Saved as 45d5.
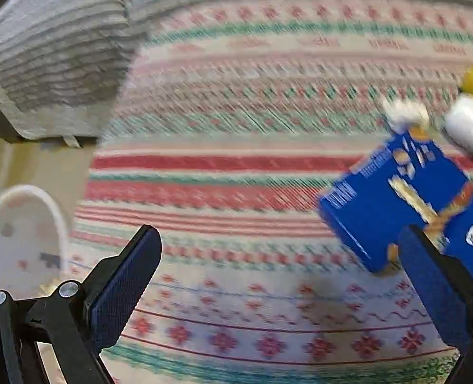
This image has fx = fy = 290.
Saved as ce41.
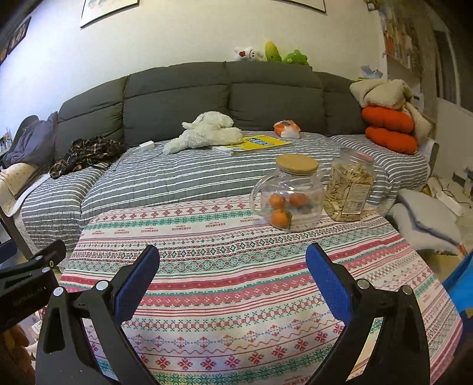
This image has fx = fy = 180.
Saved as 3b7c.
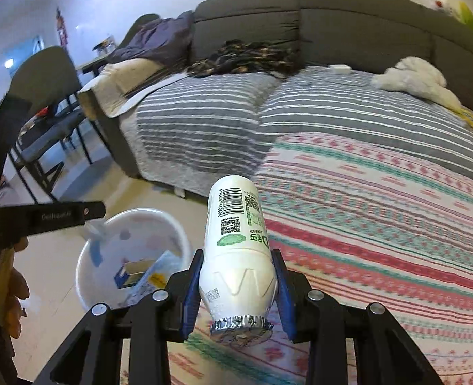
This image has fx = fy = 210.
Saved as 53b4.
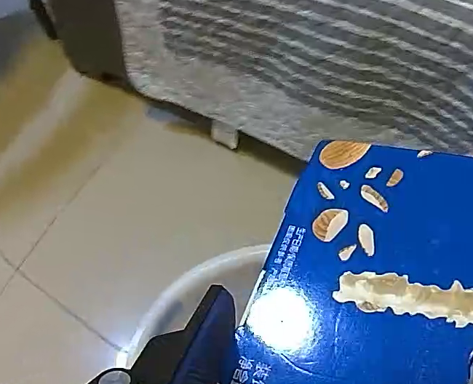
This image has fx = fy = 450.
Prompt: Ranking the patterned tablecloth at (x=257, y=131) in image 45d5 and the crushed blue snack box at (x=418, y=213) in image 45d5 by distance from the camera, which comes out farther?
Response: The patterned tablecloth, it's more distant.

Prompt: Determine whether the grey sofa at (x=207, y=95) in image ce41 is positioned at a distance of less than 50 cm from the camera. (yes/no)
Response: No

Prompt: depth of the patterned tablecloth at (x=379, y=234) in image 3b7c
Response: The camera is 19.8 cm from the patterned tablecloth at (x=379, y=234) in image 3b7c.

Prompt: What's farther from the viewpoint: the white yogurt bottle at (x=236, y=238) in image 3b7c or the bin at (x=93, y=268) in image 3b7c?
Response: The more distant is the bin.

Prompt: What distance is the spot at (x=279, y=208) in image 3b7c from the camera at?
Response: 25.3 cm, roughly.

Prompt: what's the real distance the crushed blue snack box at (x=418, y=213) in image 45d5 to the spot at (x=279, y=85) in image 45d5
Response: Around 15.7 cm, point to point.

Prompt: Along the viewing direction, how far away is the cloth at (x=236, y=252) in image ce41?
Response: I'd say 30.7 cm.

